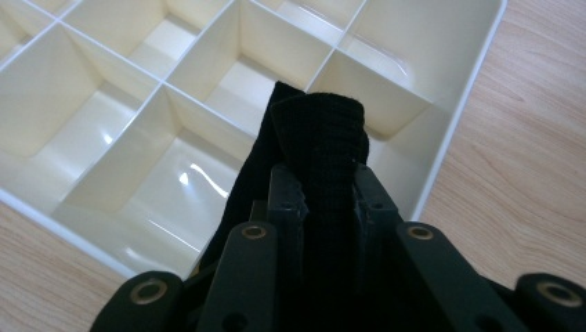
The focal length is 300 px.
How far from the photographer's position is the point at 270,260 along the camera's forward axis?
0.06 metres

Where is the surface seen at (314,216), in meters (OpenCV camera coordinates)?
(0.006, 0.014, 0.083)

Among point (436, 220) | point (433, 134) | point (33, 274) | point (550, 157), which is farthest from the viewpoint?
point (550, 157)

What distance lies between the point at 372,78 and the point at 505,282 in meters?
0.15

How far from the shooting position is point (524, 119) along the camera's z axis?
0.22 metres

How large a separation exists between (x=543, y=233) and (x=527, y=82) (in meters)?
0.11

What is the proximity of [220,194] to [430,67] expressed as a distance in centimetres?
15.6

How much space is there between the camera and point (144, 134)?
0.14 metres

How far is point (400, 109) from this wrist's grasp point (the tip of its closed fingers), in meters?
0.08

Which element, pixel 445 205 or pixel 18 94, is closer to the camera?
pixel 18 94

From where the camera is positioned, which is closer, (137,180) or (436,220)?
(137,180)

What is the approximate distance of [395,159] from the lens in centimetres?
17.0

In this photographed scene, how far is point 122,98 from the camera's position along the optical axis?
0.585 feet

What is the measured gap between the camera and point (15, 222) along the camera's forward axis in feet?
0.51

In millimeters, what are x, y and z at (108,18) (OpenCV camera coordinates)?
(-99, -79, 160)

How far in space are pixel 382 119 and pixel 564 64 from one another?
0.18 metres

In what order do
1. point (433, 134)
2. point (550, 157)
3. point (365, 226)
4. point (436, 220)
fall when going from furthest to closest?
point (550, 157), point (436, 220), point (433, 134), point (365, 226)

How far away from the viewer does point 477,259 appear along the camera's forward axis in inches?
7.12

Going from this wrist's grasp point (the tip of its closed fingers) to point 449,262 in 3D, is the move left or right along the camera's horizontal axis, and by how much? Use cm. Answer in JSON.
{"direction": "right", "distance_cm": 2.2}

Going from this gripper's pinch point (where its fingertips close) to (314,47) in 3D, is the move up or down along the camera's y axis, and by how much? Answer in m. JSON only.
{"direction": "up", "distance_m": 0.069}

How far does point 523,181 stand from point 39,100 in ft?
0.95

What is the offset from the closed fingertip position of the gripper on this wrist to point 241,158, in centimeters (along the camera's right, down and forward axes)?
(-3.8, -1.1, 6.1)

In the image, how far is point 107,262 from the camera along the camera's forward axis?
0.09 meters

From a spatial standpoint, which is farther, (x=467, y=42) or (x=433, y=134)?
(x=467, y=42)

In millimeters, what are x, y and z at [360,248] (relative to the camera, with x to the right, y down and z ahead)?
(17, 21, 77)

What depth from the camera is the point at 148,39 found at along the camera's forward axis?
0.19m

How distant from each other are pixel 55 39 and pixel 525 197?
0.930 feet
